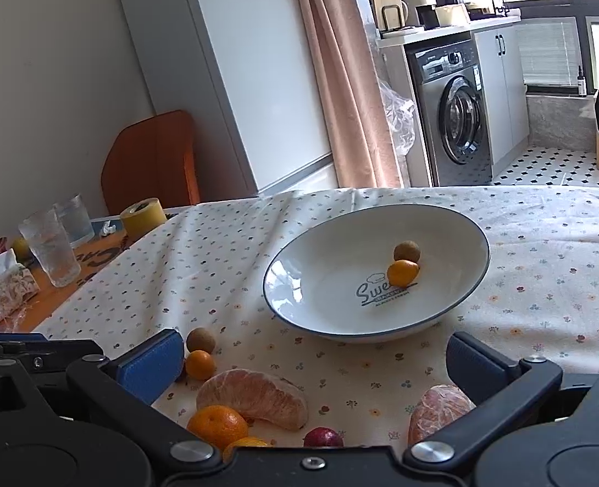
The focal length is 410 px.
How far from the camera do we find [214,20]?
1014 millimetres

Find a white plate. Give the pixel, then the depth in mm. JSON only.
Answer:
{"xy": [301, 301], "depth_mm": 383}

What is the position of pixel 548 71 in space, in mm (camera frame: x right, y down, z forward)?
(1681, -1165, 2229)

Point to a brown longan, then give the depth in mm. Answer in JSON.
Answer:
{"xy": [201, 339], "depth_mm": 360}

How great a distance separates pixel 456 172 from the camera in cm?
188.2

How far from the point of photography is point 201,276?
20.11 inches

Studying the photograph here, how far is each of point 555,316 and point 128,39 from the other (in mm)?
1614

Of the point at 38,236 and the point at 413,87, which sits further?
the point at 413,87

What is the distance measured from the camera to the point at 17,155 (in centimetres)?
116.7

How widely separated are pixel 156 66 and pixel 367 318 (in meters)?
1.310

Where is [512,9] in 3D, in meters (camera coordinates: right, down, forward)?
(1.427, -1.575, 2.153)

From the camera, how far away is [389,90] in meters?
1.543

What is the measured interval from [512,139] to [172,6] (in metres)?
2.122

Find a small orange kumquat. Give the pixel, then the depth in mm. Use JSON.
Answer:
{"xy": [403, 272], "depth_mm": 364}

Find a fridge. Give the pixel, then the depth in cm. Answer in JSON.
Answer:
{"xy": [235, 54], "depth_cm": 108.3}

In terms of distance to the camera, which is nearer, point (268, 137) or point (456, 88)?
point (268, 137)

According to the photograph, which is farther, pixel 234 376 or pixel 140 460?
pixel 234 376

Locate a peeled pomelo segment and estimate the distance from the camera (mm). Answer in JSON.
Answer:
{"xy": [255, 393], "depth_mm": 289}

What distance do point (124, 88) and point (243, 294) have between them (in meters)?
1.306

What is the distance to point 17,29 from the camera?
3.452 ft

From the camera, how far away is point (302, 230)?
54.0 cm

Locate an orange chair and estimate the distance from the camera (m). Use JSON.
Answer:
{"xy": [152, 162], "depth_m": 1.320}

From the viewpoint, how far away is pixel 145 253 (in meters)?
0.620
